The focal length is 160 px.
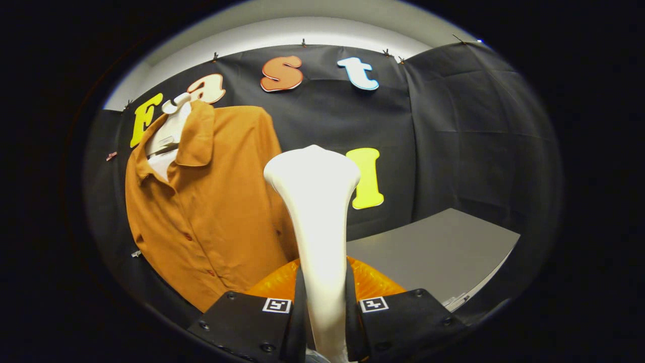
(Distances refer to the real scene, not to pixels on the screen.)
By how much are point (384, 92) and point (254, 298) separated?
0.984m

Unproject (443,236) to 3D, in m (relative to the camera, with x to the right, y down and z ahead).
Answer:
(0.304, 0.143, 0.335)

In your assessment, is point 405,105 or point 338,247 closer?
point 338,247

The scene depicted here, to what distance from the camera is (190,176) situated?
203mm

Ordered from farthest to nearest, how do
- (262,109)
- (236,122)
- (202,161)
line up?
(262,109), (236,122), (202,161)

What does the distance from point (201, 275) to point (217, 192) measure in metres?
0.220

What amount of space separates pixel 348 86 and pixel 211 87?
0.654 metres

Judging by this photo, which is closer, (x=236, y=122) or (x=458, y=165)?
(x=236, y=122)

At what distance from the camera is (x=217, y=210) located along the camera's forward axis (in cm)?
22.3

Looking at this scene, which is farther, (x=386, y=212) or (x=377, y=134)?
(x=386, y=212)

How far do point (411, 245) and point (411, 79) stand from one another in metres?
1.046

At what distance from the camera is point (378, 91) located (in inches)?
27.28

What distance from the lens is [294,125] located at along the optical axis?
2.089 ft

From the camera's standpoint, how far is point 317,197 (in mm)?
118

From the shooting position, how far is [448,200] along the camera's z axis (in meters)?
0.733

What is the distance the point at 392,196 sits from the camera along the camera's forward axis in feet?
2.799

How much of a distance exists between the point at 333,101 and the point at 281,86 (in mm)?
248

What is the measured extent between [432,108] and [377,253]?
0.888 m

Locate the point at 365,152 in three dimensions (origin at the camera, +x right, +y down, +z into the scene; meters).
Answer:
(0.182, -0.197, 0.750)

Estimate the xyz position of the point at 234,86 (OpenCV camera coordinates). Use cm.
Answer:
(-41.2, -51.8, 50.9)

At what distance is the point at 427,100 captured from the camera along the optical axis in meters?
0.675

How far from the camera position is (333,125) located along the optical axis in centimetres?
68.1

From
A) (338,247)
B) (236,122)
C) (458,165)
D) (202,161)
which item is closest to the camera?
(338,247)
